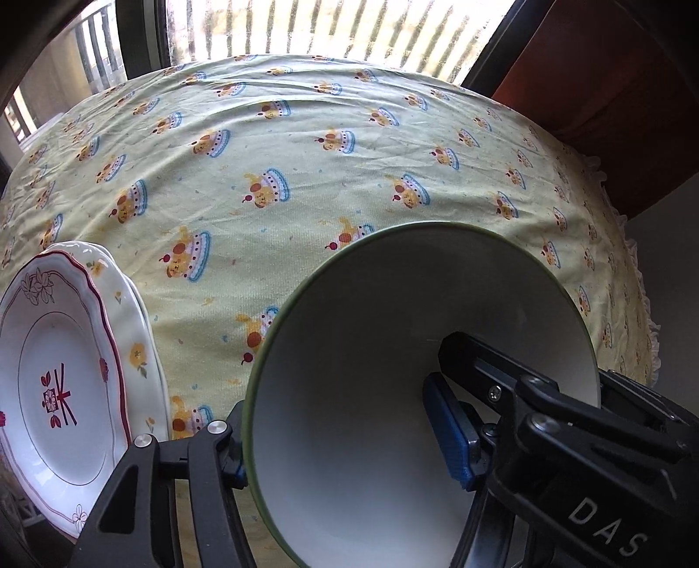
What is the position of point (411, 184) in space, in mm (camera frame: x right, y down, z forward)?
(51, -105, 212)

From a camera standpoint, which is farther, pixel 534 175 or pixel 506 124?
pixel 506 124

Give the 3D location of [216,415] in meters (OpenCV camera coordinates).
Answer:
(-0.078, 0.063, 0.130)

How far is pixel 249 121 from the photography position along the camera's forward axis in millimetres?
197

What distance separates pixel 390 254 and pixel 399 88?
33.5 cm

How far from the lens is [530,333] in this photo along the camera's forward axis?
0.096 m

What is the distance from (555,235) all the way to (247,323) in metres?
0.343

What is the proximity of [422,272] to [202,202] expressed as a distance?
6.48 inches

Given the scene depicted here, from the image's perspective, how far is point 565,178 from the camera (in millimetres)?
329

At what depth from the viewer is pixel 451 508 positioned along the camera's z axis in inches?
3.41

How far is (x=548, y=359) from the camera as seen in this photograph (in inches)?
3.56

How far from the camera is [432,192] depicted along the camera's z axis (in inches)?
8.39

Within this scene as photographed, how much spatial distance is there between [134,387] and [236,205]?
138mm

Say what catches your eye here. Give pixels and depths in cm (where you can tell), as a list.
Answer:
- pale green tablecloth (305, 130): 20.7 cm
- red-brown chair (612, 88)

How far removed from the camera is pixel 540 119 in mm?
364

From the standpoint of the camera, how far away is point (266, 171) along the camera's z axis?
185mm

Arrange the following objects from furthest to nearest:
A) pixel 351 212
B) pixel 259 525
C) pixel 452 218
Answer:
pixel 452 218
pixel 351 212
pixel 259 525

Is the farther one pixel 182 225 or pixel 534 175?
pixel 534 175
